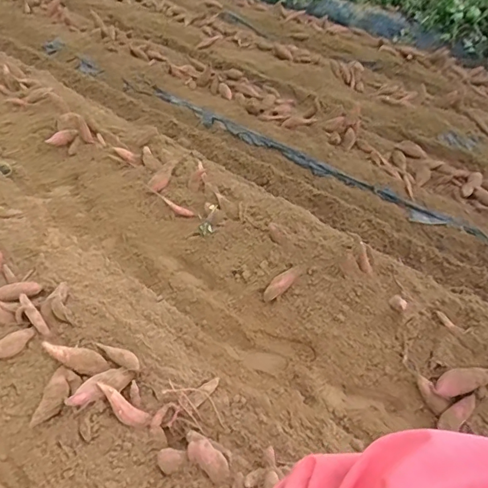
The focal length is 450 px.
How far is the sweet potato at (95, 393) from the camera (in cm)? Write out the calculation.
Edges: (64, 401), (135, 372)
True span ≈ 23.5 cm
Span in the image = √((135 − 64)² + (401 − 372)²) = 77 px
Depth = focal length × true span / span in the image = 450 × 23.5 / 77 = 137.3 cm
